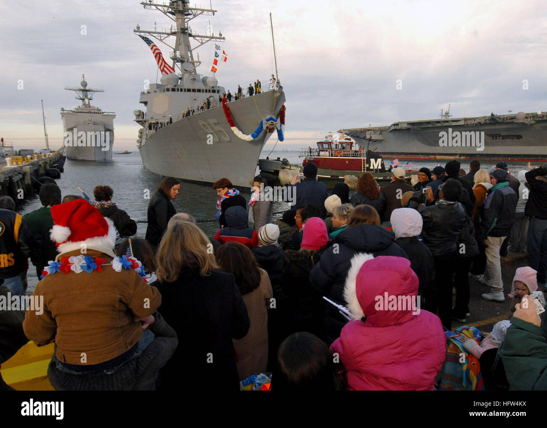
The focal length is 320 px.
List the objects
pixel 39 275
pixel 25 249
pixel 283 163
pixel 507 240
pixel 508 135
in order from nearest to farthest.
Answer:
pixel 25 249 → pixel 39 275 → pixel 507 240 → pixel 283 163 → pixel 508 135

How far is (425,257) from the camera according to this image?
2.96m

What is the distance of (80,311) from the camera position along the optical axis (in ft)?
4.95

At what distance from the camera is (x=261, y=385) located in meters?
2.21

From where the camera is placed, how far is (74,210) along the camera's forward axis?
163 centimetres

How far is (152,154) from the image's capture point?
31.6m

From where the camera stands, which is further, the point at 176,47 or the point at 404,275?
the point at 176,47

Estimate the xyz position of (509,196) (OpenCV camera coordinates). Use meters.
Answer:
(3.36, -0.26, 4.53)

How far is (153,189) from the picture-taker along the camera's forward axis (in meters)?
26.8

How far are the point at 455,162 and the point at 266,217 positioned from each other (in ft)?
9.77

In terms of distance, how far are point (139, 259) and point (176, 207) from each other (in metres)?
16.3

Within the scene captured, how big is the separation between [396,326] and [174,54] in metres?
35.6

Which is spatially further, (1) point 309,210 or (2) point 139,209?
(2) point 139,209

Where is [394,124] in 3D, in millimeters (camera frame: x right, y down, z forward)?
(21796, -16054, 57000)

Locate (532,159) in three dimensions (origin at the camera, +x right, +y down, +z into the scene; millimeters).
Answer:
(34717, -7316, 42625)

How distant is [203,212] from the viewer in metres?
17.6

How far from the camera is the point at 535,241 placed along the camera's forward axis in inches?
192

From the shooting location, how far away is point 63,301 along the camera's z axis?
58.9 inches

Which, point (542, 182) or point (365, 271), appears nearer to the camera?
point (365, 271)

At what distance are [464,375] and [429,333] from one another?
0.84 metres

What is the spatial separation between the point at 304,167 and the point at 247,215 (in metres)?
1.92

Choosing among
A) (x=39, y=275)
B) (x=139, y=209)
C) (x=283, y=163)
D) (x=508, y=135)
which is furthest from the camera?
(x=508, y=135)

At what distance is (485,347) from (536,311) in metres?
0.46
